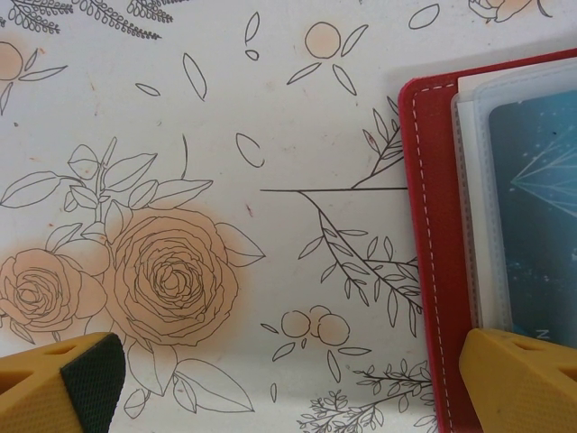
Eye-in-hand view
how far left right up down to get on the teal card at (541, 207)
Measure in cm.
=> right 5.9 centimetres; up 3.8 centimetres
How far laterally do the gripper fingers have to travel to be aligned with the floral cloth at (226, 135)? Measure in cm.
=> left 1.8 centimetres
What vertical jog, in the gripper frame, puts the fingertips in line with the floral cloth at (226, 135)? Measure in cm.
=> up 5.0 centimetres
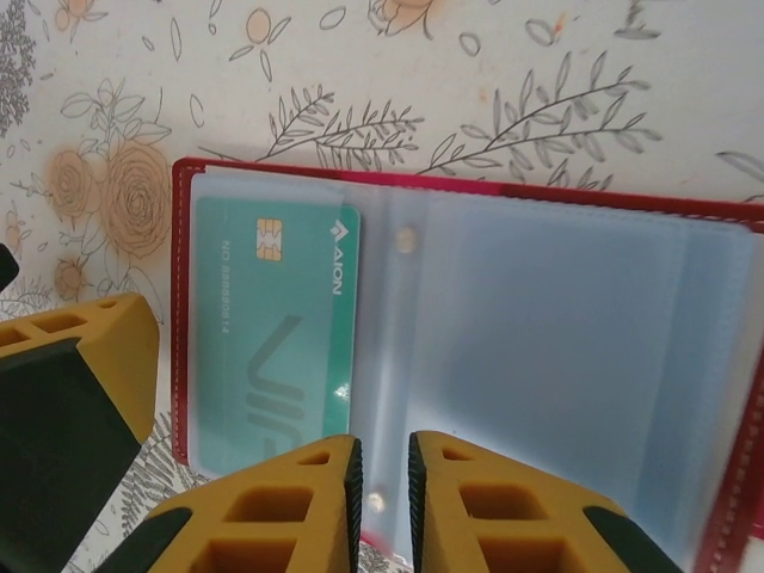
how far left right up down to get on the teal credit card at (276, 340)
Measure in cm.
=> left 3.0 centimetres; up 0.1 centimetres
